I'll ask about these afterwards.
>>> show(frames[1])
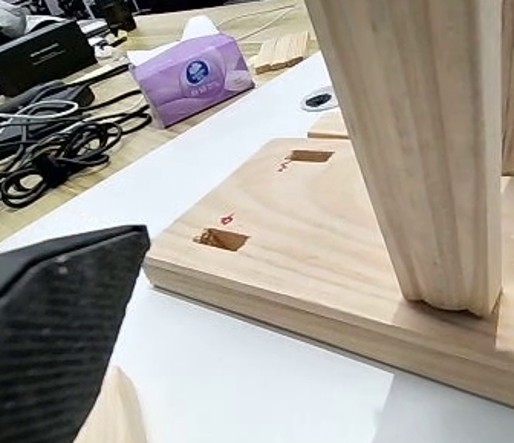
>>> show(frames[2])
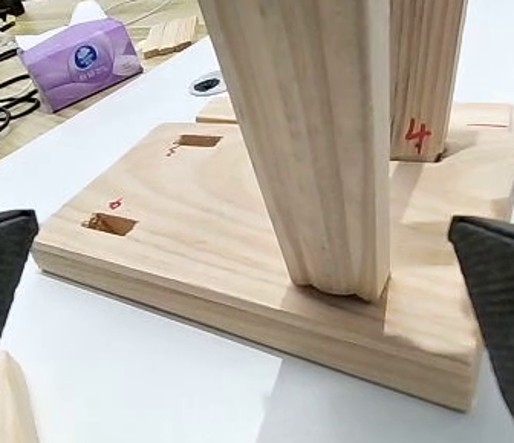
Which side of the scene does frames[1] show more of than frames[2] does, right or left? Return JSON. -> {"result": "left"}
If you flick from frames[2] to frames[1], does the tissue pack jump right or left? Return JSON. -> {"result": "right"}
